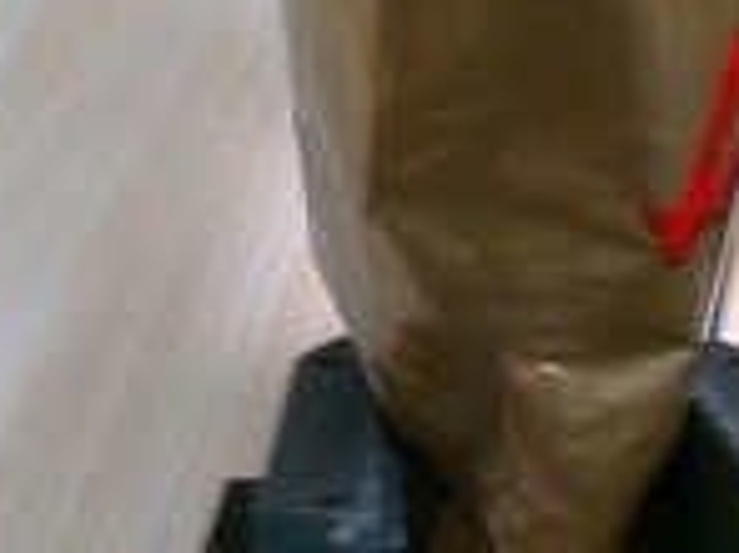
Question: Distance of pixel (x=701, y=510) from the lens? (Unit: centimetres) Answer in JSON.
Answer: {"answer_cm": 8.4}

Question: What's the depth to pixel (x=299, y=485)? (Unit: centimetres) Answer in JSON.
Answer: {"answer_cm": 7.9}

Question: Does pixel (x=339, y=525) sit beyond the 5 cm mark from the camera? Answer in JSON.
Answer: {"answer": true}

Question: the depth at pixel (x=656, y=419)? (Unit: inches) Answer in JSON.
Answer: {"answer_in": 3.2}

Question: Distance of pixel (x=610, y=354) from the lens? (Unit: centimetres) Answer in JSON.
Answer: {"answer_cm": 7.7}

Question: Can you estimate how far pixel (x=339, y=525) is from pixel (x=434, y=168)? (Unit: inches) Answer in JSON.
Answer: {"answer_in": 1.0}

